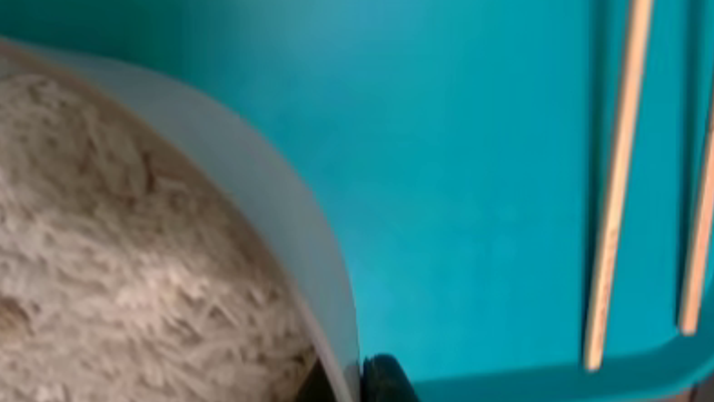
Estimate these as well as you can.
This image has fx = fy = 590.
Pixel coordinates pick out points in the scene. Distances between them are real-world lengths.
Checking: how far is the spot at (x=277, y=33) from the spot at (x=507, y=213)?

11.4 cm

Is the spot at (x=507, y=213) farther from the camera than the spot at (x=0, y=230), or is it the other way around?

the spot at (x=507, y=213)

Report the depth value at the spot at (x=562, y=44).

21.5 cm

